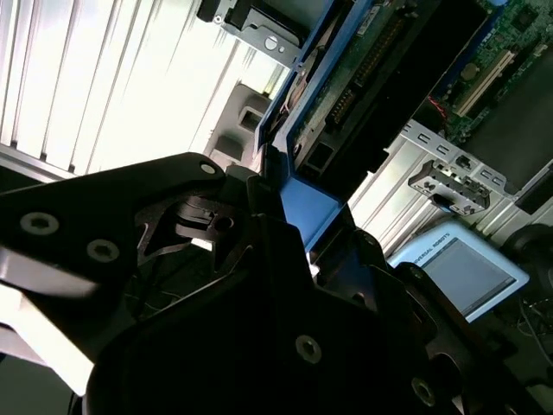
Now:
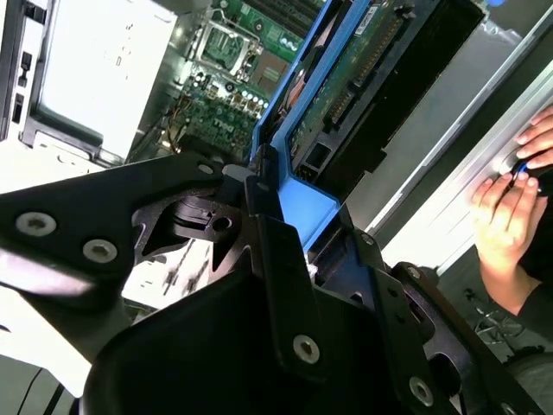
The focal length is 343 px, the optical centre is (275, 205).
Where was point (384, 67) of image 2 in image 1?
moved
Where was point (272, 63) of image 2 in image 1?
out of view
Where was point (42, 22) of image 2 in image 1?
out of view
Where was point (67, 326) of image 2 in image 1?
on the gripper
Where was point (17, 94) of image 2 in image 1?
out of view
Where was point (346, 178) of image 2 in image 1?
moved
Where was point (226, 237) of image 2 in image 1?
on the gripper
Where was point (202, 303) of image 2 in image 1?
on the gripper
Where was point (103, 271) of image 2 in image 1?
on the gripper
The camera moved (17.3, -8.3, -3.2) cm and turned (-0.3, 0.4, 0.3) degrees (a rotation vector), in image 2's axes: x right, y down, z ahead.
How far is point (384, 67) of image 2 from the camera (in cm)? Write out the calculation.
Match in image 1: it moved, so can't triangulate
Estimated depth ~ 11.4 cm
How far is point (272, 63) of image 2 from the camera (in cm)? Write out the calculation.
Match in image 1: out of view, so can't triangulate
Estimated depth ~ 39.5 cm
